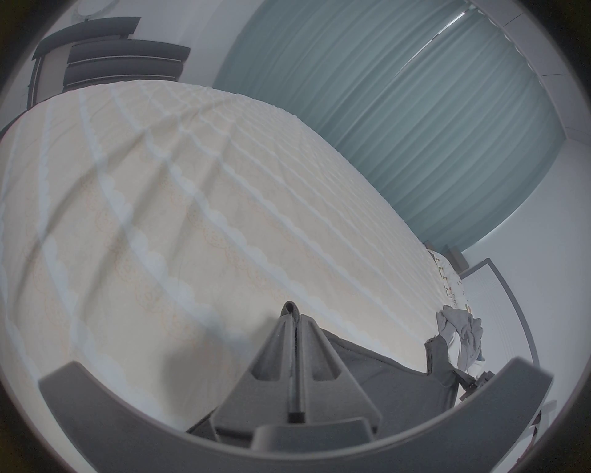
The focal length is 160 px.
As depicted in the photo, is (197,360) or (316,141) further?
(316,141)

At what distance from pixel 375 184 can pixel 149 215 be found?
1.501m

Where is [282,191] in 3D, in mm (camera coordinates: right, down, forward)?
(-20, -74, 261)

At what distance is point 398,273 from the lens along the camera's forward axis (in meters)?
0.372

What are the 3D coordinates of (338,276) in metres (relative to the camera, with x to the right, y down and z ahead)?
(0.063, 0.058, 0.220)

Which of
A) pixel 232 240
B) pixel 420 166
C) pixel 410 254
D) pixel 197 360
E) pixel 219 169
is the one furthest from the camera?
pixel 420 166

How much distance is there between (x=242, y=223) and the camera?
0.576 ft

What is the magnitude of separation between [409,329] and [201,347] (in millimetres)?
366

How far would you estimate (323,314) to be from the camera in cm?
16.7

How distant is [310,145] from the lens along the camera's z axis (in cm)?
59.9

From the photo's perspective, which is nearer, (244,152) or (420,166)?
(244,152)

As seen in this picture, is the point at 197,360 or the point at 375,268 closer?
the point at 197,360

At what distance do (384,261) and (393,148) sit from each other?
3.960ft

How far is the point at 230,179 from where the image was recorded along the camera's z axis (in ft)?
0.666

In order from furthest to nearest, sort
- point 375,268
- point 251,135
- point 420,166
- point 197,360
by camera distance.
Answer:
point 420,166 > point 251,135 > point 375,268 > point 197,360

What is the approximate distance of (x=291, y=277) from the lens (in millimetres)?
172

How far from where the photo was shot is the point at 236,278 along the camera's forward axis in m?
0.136

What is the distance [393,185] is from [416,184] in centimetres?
21.0

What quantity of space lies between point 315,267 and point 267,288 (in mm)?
78

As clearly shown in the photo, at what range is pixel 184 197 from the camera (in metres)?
0.145

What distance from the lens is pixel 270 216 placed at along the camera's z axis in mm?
208

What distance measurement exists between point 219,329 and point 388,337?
25.1 centimetres

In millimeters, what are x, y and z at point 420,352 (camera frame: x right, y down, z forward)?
(265, 245, 234)
